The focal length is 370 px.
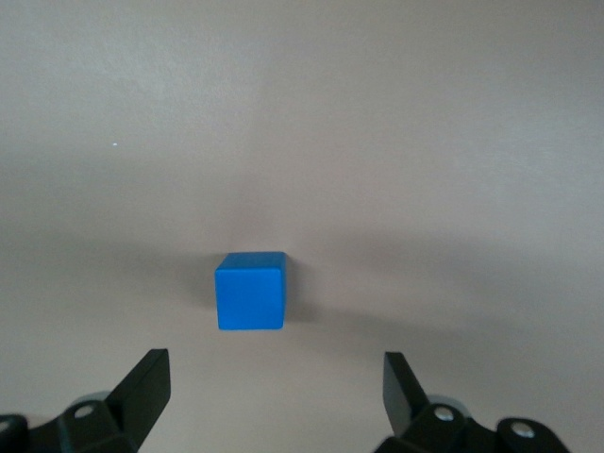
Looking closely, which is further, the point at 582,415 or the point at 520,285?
the point at 582,415

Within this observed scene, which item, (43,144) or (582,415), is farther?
(582,415)

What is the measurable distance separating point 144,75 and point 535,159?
12.45 inches

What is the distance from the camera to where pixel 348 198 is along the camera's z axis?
299 mm

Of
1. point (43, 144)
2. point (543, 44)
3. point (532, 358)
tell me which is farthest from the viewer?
point (532, 358)

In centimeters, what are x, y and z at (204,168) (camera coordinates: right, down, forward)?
(-8.1, -4.8, 29.6)

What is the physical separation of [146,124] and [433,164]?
232 mm

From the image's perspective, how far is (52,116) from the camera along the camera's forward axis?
0.291m

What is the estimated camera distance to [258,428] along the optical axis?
342 millimetres

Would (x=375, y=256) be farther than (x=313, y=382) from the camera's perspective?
No

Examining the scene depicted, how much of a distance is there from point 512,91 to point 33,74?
37.5cm

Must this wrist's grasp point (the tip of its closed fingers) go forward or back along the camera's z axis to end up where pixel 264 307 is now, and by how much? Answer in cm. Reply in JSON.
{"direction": "forward", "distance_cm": 10.5}

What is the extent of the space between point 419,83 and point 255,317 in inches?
8.58

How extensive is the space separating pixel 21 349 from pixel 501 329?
433 millimetres

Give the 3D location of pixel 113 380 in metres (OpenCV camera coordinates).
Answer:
(-0.176, 0.142, 0.335)

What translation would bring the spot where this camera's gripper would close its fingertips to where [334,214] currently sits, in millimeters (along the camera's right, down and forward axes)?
(36, -71, 138)

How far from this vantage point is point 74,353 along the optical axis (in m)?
0.330

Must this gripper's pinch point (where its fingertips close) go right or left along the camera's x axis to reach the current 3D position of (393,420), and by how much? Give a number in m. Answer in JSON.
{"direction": "right", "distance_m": 0.043}

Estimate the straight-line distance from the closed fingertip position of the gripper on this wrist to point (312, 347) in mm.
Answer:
169

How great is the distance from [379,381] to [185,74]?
1.013 ft

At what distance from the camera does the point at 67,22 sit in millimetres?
277

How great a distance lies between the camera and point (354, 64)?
0.279m

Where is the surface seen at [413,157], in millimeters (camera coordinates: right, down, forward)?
(87, -57, 291)

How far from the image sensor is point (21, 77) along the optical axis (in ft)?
0.937

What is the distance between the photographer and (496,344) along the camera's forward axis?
320 mm

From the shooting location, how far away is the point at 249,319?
0.889 feet

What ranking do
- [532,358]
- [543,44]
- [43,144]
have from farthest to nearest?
[532,358] → [43,144] → [543,44]
